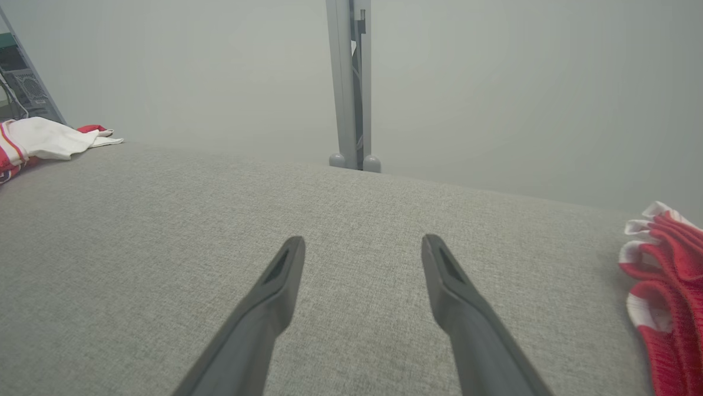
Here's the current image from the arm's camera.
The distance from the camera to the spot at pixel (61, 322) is 16.3 centimeters.
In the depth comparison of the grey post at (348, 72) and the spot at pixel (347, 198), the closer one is the spot at pixel (347, 198).
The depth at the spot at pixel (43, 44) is 74.4 centimeters.
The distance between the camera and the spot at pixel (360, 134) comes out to 61.1 centimeters.
